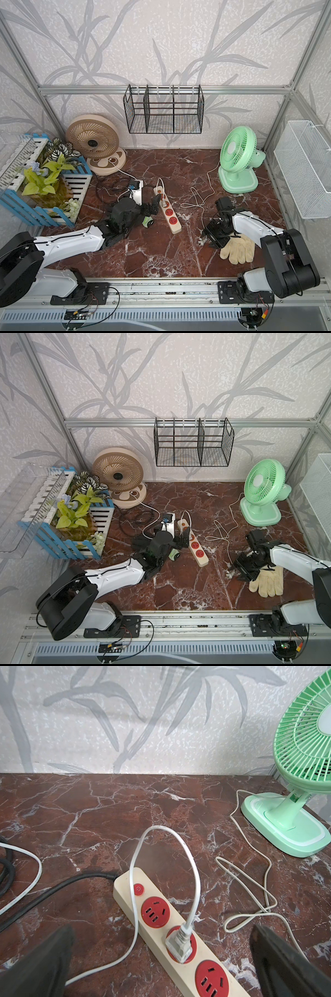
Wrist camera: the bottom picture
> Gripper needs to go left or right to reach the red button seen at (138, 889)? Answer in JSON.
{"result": "left"}
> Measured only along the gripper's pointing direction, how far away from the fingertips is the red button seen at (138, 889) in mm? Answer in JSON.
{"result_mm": 127}
